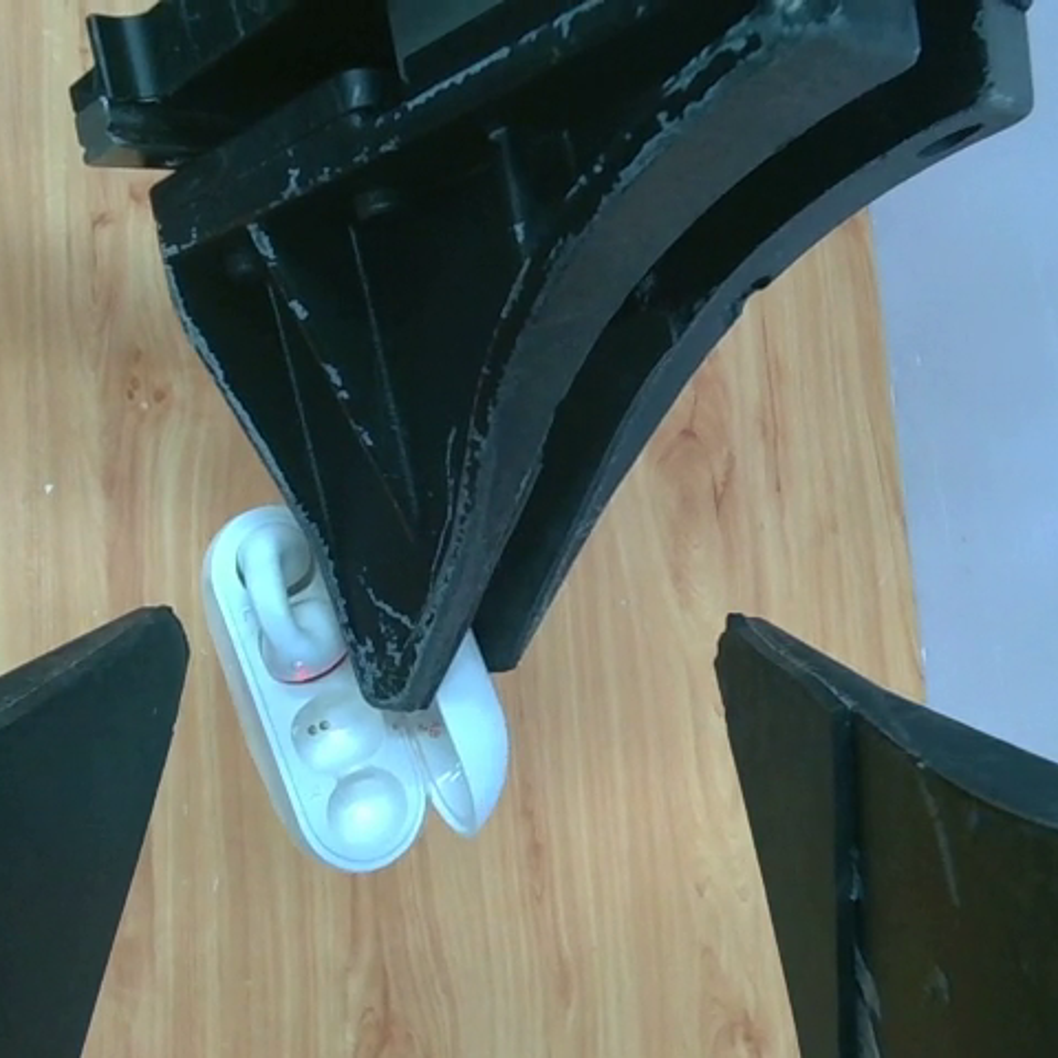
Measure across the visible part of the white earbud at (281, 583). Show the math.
Physical size ≈ 2.7 cm
Edge pixels: (262, 527), (313, 677)
Size in pixels = √((313 − 262)² + (677 − 527)²) = 158 px
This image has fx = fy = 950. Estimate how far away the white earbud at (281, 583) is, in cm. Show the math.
Distance from the camera = focal length × physical size / size in pixels = 950 × 2.7 / 158 = 16.2 cm
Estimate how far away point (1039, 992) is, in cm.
6.4
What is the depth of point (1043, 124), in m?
0.491
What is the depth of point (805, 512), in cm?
53.6
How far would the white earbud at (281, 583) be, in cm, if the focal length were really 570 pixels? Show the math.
Distance from the camera = focal length × physical size / size in pixels = 570 × 2.7 / 158 = 9.7 cm
